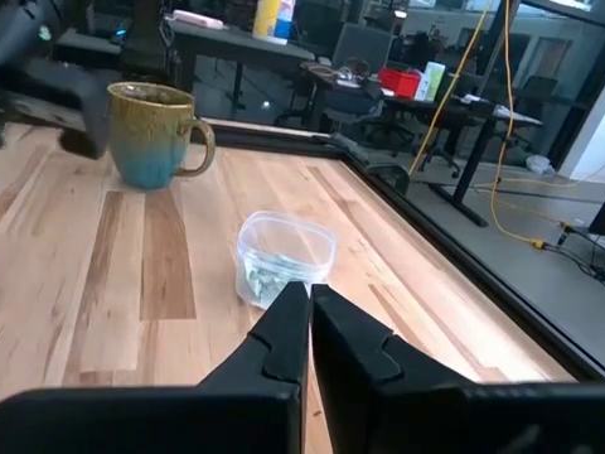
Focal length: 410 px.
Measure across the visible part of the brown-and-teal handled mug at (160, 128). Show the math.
Physical span ≈ 13.0 cm
Endpoints: (160, 86), (162, 187)
Span in the image = √((162 − 160)² + (187 − 86)²) = 101 px
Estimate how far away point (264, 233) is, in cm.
39.6
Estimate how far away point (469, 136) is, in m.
3.839
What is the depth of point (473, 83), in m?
3.130
